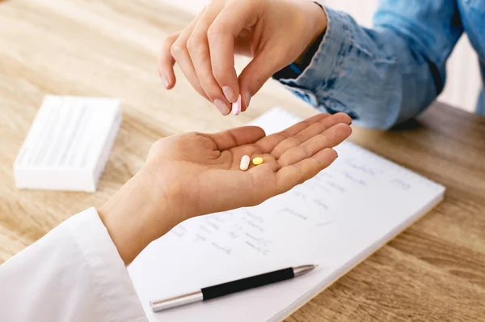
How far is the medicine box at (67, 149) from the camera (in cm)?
92.2
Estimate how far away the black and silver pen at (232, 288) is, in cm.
71.6
